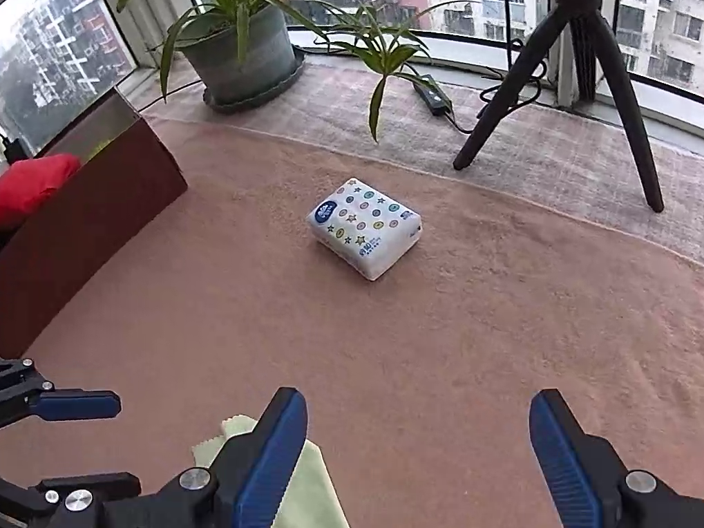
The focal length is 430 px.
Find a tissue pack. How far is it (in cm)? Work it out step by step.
Position in the image: (363, 227)
Edge pixels: (340, 257), (387, 196)
Size in the image = √((387 - 340)² + (257 - 196)²) = 77 px
Actual size ≈ 5.7 cm
Depth = focal length · actual size / size in the image = 430 · 5.7 / 77 = 31.8 cm
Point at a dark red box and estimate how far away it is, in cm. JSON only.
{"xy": [68, 234], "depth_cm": 32.0}
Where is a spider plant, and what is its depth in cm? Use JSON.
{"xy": [242, 34], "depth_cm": 36.3}
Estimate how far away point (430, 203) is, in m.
0.341
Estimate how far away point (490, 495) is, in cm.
21.8
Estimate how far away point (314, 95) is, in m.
0.473
